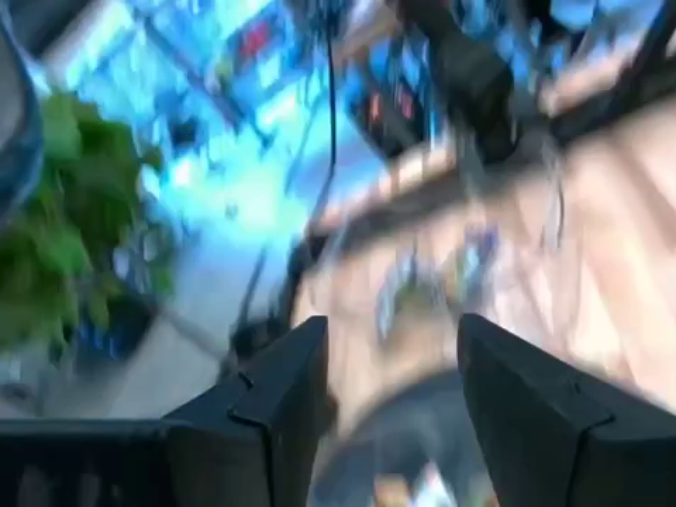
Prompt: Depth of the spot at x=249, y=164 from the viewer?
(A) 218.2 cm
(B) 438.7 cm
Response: B

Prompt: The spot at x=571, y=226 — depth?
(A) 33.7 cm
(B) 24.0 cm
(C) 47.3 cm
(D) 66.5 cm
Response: C

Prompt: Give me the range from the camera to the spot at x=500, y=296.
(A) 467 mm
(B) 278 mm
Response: A

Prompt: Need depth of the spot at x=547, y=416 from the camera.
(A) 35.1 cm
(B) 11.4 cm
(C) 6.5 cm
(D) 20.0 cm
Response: C

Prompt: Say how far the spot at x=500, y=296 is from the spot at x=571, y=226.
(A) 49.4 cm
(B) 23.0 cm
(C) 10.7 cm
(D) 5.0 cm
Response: C

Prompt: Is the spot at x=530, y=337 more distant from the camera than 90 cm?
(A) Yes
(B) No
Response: B

